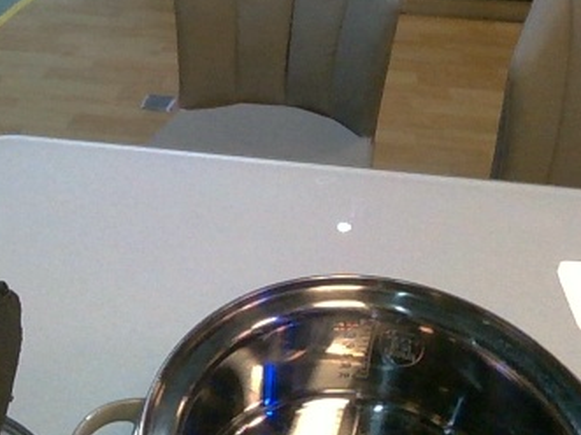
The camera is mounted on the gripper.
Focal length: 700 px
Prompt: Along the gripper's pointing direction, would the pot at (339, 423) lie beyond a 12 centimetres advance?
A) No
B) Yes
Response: B

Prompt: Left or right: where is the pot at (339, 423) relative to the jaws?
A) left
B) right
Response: B

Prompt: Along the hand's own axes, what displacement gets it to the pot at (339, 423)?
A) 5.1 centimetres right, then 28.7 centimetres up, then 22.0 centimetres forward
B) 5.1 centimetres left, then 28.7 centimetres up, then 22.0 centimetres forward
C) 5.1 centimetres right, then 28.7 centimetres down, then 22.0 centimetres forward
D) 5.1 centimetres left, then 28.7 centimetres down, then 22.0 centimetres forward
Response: C

